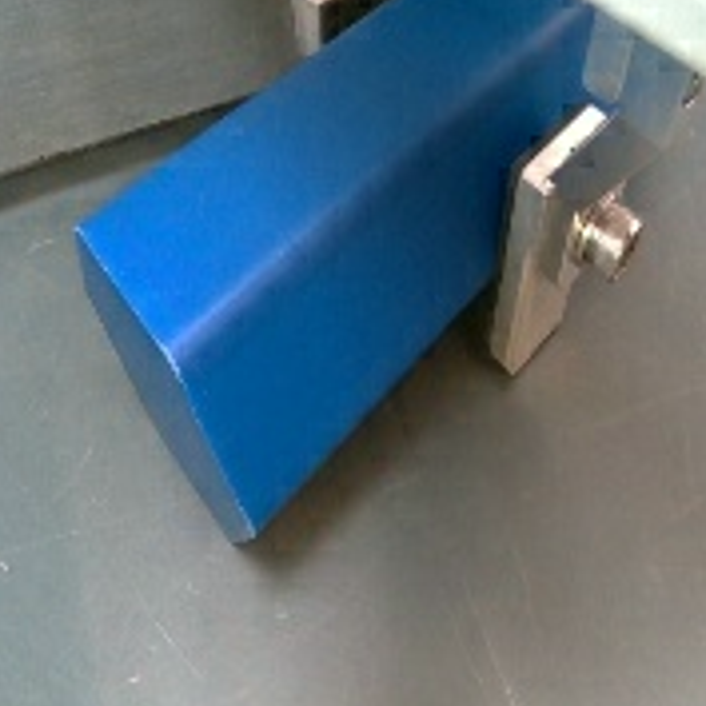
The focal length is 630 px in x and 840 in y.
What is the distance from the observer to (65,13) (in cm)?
15.5

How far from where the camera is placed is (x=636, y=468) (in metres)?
0.125

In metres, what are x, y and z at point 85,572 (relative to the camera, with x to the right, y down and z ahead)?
(-0.050, 0.031, 0.119)

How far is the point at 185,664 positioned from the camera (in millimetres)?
111

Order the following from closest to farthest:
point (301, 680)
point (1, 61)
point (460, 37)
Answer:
point (301, 680) → point (460, 37) → point (1, 61)

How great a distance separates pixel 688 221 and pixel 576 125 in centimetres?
5.5

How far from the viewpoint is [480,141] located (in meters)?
0.126

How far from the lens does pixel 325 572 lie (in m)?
0.117

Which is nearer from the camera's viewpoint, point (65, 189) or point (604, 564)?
point (604, 564)

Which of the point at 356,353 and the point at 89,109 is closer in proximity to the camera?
the point at 356,353

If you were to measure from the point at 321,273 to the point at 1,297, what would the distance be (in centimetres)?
8.7

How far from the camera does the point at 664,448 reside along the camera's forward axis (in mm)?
126

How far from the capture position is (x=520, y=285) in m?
0.128

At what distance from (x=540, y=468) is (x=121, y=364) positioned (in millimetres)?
92

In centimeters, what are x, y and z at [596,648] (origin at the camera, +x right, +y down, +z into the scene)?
(4.4, 4.0, 10.9)

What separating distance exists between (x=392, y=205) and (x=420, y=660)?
0.202 ft

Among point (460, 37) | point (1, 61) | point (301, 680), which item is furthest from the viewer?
point (1, 61)

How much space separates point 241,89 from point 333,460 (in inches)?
3.28

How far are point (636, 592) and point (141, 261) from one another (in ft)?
0.326

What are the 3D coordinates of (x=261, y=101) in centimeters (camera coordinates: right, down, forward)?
(-1.8, -3.7, 12.4)

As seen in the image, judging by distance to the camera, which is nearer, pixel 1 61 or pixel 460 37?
pixel 460 37

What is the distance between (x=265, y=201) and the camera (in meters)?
0.111

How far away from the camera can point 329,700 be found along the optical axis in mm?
107
